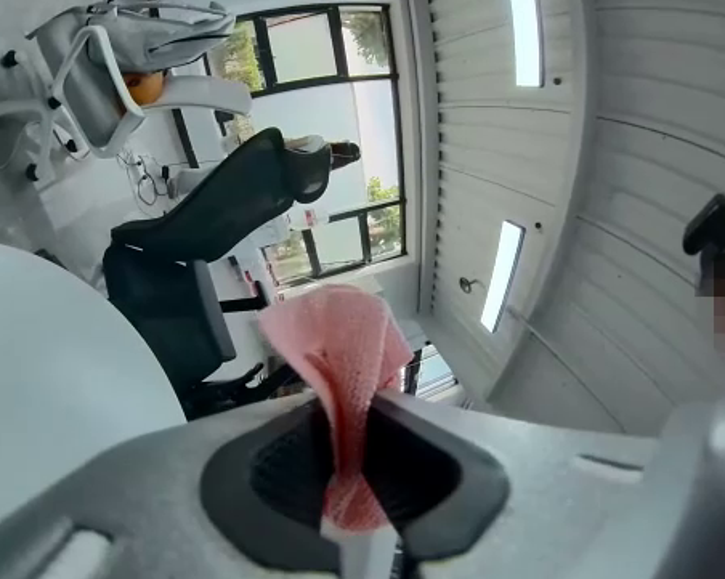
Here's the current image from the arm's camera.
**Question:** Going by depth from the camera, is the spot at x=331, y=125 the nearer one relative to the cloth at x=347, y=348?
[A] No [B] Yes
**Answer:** [A] No

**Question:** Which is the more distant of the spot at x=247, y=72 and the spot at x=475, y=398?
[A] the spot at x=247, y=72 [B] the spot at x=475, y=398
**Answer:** [B] the spot at x=475, y=398

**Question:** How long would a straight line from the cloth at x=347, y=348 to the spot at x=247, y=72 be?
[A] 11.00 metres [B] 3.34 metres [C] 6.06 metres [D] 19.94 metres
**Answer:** [B] 3.34 metres

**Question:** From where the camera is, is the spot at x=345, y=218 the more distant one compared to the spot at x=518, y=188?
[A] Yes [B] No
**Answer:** [A] Yes

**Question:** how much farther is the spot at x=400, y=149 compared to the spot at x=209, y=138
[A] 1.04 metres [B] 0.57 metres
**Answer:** [A] 1.04 metres

